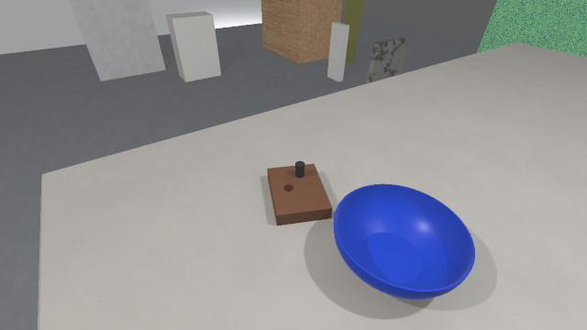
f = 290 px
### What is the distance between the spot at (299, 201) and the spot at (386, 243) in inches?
3.0 inches

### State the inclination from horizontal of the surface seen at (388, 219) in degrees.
36°

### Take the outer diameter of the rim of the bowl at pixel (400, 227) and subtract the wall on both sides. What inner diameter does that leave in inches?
3.4 inches

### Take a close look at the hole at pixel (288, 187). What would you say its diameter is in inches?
0.4 inches

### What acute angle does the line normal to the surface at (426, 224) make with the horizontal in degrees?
42°

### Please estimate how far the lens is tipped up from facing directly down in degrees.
53°

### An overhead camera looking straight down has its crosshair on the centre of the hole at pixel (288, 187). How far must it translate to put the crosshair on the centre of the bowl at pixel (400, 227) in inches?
3.8 inches

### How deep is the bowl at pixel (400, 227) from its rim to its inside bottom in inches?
1.2 inches

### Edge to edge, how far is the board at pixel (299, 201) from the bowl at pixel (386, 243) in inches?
0.6 inches

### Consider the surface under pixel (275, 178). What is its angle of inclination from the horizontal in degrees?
1°

